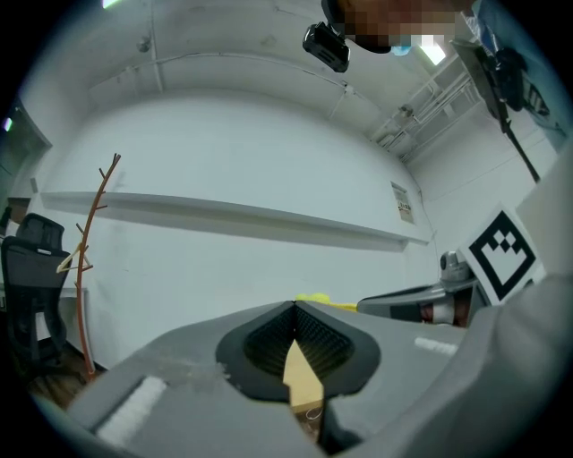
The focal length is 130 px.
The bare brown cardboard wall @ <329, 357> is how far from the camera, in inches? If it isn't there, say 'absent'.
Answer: absent
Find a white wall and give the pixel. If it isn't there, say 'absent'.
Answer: <251, 161>
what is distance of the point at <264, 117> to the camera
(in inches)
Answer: about 42.3 inches
